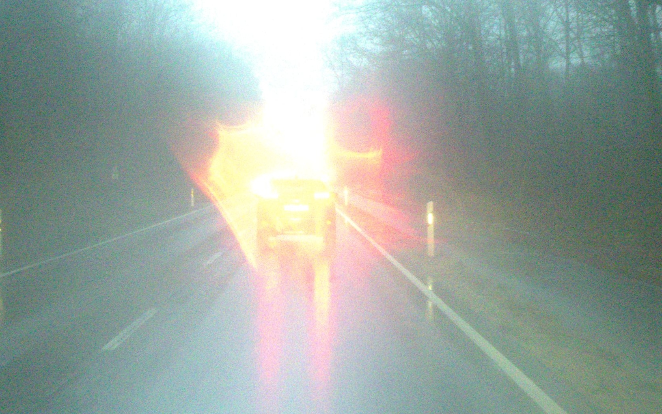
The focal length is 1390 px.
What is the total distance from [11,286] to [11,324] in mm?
733

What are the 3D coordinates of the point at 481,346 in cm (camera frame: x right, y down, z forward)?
(138, 127, 1280)

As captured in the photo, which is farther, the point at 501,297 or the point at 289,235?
the point at 289,235

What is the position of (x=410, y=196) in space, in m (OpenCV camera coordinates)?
(1.54, -0.20, 26.97)

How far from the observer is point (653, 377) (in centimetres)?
1144

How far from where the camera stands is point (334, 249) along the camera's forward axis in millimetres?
29525

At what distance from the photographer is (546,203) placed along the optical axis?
49.5m

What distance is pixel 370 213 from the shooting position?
96.6 feet

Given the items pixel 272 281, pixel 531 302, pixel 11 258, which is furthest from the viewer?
pixel 272 281

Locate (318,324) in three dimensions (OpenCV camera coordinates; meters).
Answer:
(-0.27, 2.48, 29.46)

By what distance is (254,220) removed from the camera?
29585 millimetres

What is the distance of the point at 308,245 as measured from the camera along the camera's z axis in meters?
29.5

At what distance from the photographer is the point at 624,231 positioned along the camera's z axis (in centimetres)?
3729

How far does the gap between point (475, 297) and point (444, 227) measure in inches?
344

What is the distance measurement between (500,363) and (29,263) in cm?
1663

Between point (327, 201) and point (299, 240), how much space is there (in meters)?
1.01

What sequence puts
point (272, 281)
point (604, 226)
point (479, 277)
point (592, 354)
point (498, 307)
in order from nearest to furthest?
point (592, 354) → point (498, 307) → point (479, 277) → point (272, 281) → point (604, 226)

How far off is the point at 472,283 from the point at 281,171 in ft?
31.6

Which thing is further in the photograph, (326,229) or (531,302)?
(326,229)

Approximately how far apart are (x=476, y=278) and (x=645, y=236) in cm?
1428

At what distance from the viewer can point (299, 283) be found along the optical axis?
29440 mm

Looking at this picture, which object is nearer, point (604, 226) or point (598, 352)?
point (598, 352)

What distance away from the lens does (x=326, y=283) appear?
29.6m
